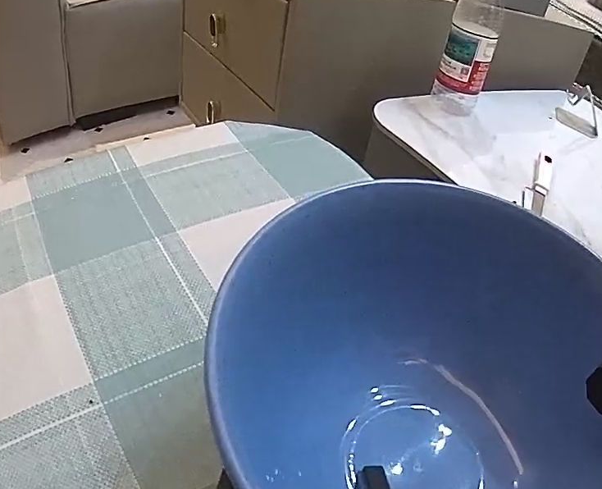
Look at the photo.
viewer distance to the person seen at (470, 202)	No person in this image
the glossy blue ceramic bowl seen at (438, 381) distance to camera	201 mm
depth of point (347, 13)	618 mm
